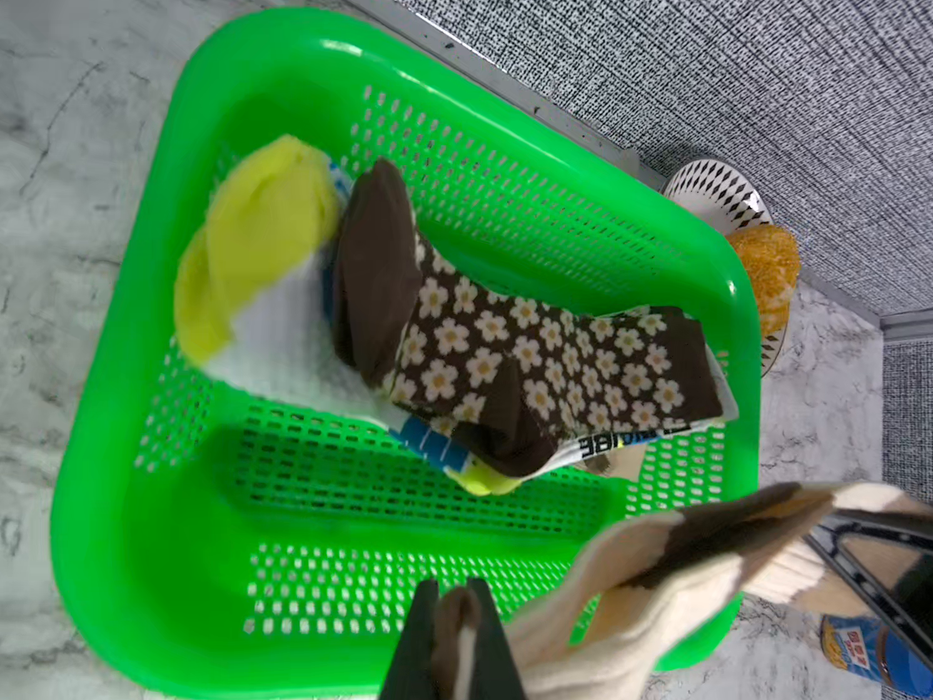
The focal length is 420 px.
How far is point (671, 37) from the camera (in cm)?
33.1
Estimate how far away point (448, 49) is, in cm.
34.0
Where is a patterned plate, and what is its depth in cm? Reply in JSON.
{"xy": [711, 189], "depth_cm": 41.8}
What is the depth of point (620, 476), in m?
0.338
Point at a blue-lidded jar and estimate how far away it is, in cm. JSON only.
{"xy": [861, 645], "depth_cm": 44.7}
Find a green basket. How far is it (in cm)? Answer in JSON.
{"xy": [252, 528], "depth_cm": 23.1}
